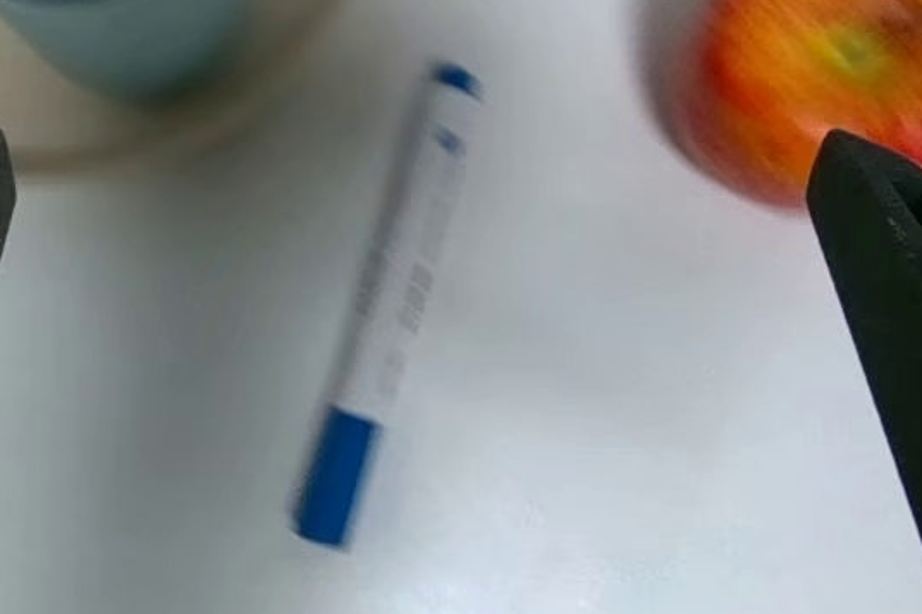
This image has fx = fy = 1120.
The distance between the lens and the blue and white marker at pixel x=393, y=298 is 335mm.
